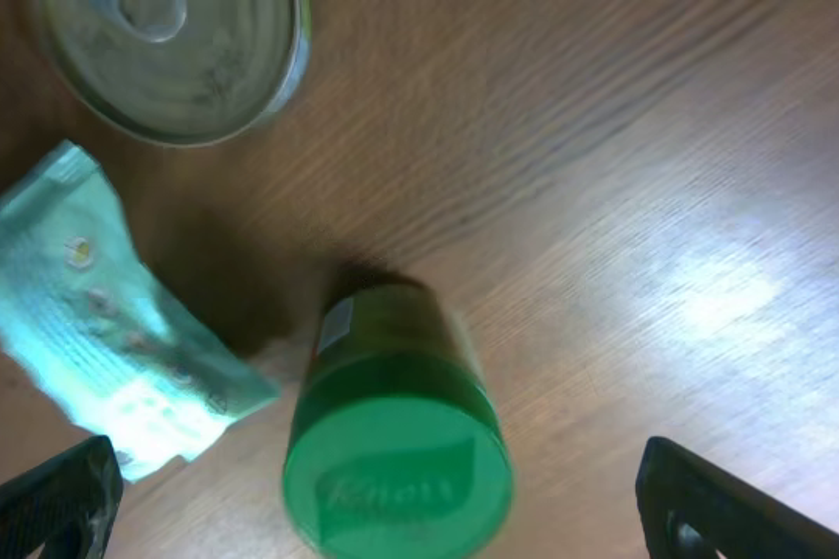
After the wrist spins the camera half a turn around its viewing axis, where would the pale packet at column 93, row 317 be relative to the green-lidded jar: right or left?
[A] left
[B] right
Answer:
[B] right
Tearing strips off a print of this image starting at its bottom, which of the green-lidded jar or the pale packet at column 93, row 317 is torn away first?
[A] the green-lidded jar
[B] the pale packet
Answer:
[A] the green-lidded jar
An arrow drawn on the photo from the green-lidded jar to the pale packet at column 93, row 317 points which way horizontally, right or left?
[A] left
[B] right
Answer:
[A] left
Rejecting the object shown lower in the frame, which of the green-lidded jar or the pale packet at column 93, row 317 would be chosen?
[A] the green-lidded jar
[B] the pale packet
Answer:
[B] the pale packet
